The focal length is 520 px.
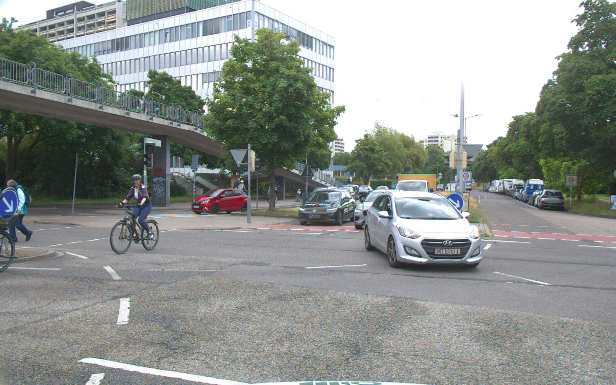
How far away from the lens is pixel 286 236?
54.2 feet

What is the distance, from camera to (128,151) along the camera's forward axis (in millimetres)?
41841

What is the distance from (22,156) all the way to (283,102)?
99.5 feet

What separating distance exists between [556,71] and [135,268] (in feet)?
131

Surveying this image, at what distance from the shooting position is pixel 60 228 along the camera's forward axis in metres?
19.2

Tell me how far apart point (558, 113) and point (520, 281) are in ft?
103

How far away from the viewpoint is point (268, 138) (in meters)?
24.9

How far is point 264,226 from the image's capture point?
2094 centimetres

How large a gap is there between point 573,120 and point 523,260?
2973 centimetres

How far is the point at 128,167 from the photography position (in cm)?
4648

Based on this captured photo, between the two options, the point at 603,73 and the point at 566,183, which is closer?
the point at 603,73

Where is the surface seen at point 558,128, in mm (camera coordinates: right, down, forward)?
(17032, -4052, 35986)

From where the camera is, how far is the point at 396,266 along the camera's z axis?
34.3 ft

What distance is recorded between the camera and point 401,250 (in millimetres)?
10151

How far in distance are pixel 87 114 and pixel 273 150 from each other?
1004cm

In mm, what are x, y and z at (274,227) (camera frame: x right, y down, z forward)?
(-1499, 1413, 20120)

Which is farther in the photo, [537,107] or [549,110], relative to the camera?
[537,107]

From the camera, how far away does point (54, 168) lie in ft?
129

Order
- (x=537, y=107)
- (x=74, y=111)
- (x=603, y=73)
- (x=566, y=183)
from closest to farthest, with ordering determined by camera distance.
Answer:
(x=74, y=111)
(x=603, y=73)
(x=537, y=107)
(x=566, y=183)

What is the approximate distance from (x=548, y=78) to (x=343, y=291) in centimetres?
3714

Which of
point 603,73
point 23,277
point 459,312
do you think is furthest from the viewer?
point 603,73

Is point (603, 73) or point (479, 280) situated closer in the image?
point (479, 280)

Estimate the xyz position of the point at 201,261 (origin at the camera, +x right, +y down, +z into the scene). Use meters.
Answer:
(-2.34, 1.45, 10.83)
